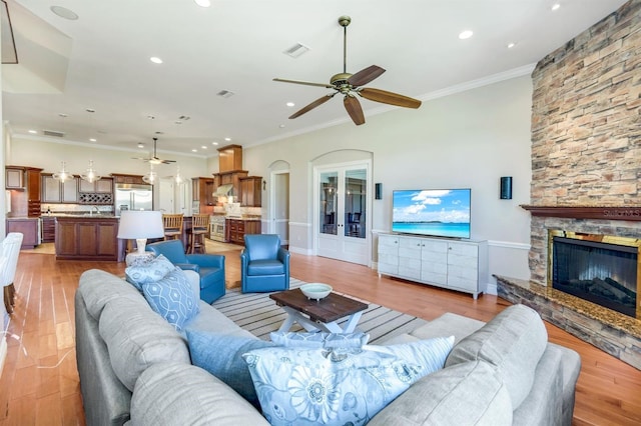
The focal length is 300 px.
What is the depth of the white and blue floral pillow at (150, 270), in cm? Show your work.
Opposite edges: (126, 280), (168, 259)
Actual span ~ 32.9 cm
Span in pixels = sqrt((168 - 126)**2 + (280 - 259)**2) = 47 px
Distance = focal length * actual span / span in pixels = 300 * 32.9 / 47 = 210.0 cm
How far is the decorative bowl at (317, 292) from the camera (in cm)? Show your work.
Opposite edges: (299, 288), (332, 288)
Actual span ~ 31.6 cm
Span in pixels = 332 - 299 = 33 px
Distance = focal length * actual span / span in pixels = 300 * 31.6 / 33 = 287.3 cm
